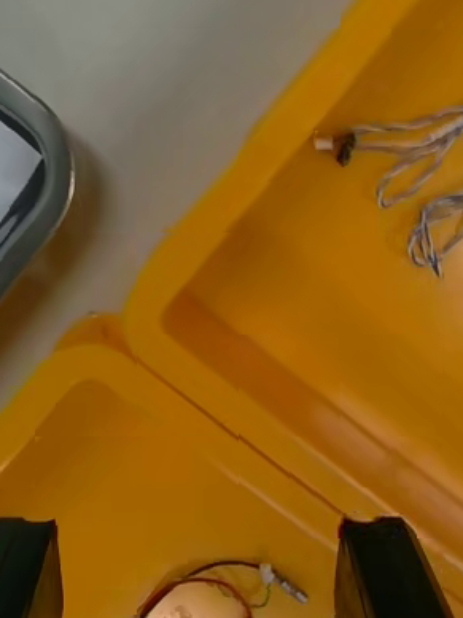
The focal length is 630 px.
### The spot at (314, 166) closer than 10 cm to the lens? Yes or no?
No.

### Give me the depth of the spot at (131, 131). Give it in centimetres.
The spot at (131, 131) appears at a camera distance of 28.7 cm.

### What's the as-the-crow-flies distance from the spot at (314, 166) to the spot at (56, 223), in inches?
The real-world distance between the spot at (314, 166) and the spot at (56, 223) is approximately 4.8 in.

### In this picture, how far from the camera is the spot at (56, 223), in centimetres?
The spot at (56, 223) appears at a camera distance of 26.4 cm.

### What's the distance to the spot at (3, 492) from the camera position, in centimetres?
From where the picture was taken, the spot at (3, 492) is about 33.2 cm away.

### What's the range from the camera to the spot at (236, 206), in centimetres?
The camera sees the spot at (236, 206) at a depth of 23.5 cm.

